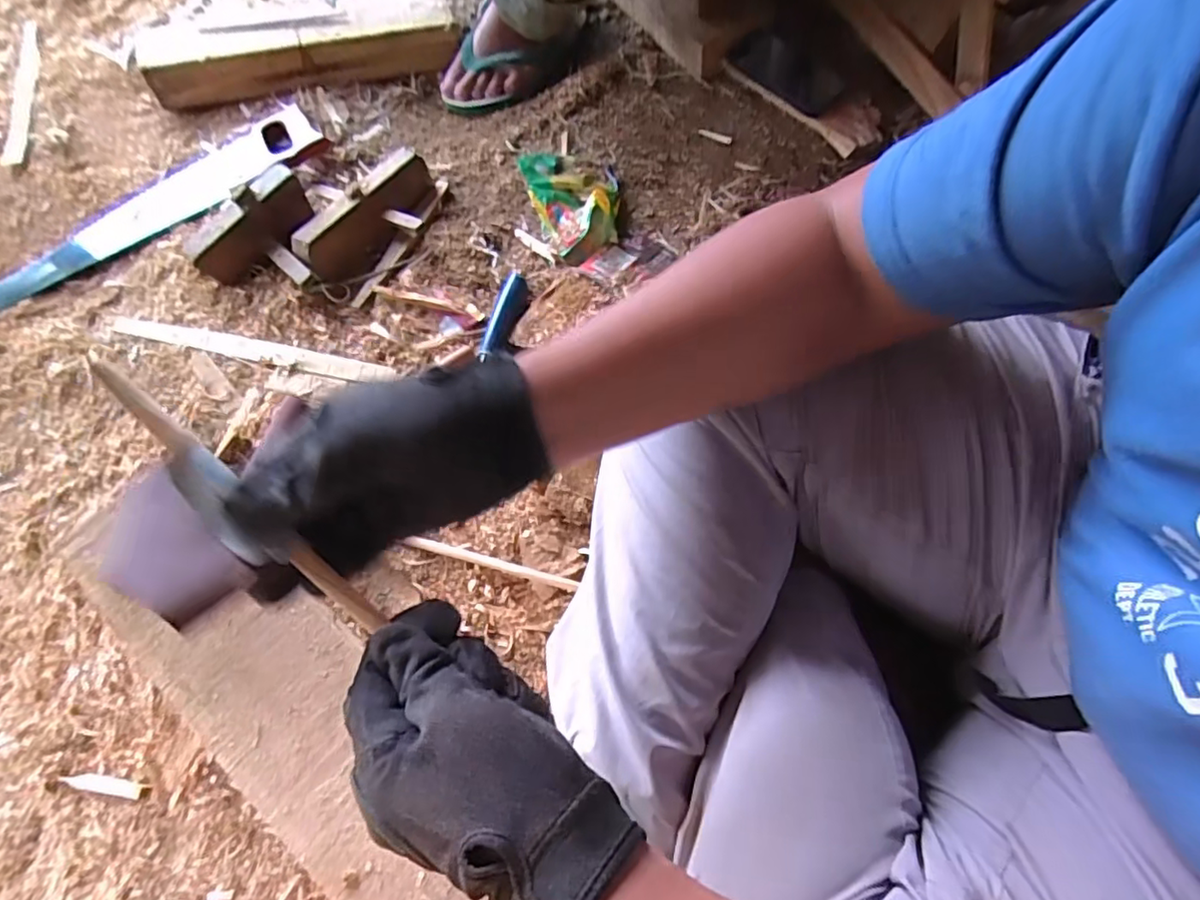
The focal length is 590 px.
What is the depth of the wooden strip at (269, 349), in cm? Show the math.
Endpoints: (114, 320), (393, 376)
Real size ~ 30.8 cm
Apparent size = sqrt((393 - 114)**2 + (376 - 320)**2) = 285 px
Distance from the camera = focal length * real size / apparent size = 590 * 30.8 / 285 = 63.8 cm
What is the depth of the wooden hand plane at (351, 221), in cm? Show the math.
Endpoints: (297, 285), (424, 160)
Real size ~ 20.8 cm
Apparent size = sqrt((424 - 297)**2 + (285 - 160)**2) = 178 px
Distance from the camera = focal length * real size / apparent size = 590 * 20.8 / 178 = 68.9 cm
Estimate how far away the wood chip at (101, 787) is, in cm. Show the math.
Endpoints: (60, 776), (142, 792)
Real size ~ 7.1 cm
Apparent size = sqrt((142 - 60)**2 + (792 - 776)**2) = 84 px
Distance from the camera = focal length * real size / apparent size = 590 * 7.1 / 84 = 49.9 cm
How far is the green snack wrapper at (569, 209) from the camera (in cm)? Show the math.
Endpoints: (569, 156), (569, 264)
Real size ~ 13.2 cm
Apparent size = 264 - 156 = 108 px
Distance from the camera = focal length * real size / apparent size = 590 * 13.2 / 108 = 72.1 cm
